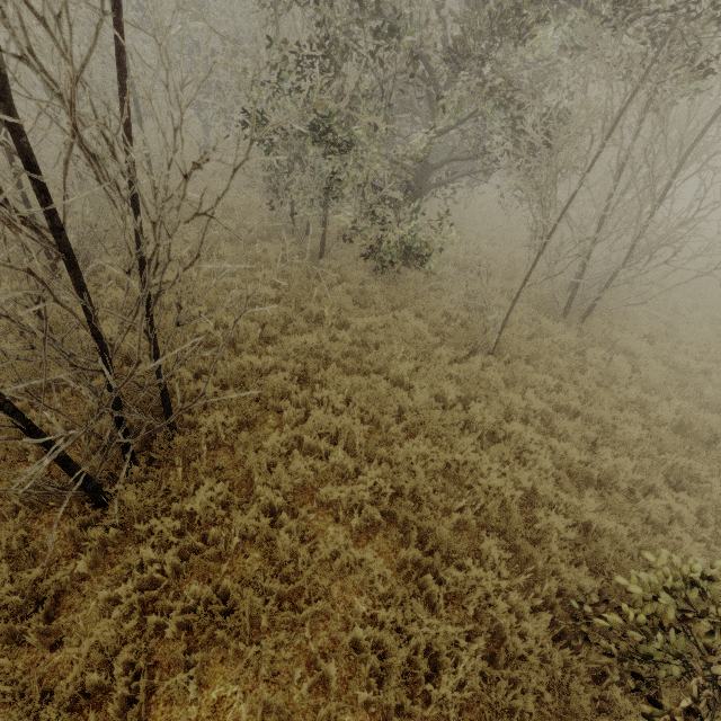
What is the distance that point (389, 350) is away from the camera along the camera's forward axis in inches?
301

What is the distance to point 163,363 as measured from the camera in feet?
20.7

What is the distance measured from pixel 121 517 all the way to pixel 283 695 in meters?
2.69

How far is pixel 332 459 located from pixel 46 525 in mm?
3586

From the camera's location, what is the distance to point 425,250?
862cm

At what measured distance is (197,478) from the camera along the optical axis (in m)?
5.16

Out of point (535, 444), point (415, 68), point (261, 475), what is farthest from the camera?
point (415, 68)

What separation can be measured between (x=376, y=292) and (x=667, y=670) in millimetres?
8855

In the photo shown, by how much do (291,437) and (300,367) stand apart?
1609 millimetres

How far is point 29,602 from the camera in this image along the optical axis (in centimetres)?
344

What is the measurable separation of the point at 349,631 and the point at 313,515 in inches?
52.5

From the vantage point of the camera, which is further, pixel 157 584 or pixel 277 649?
pixel 157 584

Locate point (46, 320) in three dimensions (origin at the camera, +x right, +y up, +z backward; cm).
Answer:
(-284, 36, -326)

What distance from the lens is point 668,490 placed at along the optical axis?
20.5 feet

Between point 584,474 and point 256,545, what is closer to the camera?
point 256,545

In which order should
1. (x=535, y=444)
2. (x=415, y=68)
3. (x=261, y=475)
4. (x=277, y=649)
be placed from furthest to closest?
(x=415, y=68)
(x=535, y=444)
(x=261, y=475)
(x=277, y=649)

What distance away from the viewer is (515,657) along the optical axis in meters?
3.86

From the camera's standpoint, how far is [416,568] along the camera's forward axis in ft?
15.4

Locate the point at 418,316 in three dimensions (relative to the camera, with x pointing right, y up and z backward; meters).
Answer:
(1.59, 1.22, -9.88)

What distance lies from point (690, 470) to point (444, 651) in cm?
572

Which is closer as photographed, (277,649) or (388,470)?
(277,649)

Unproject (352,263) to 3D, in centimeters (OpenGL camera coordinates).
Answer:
(-27, 316, -1167)

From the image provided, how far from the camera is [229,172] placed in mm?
17422
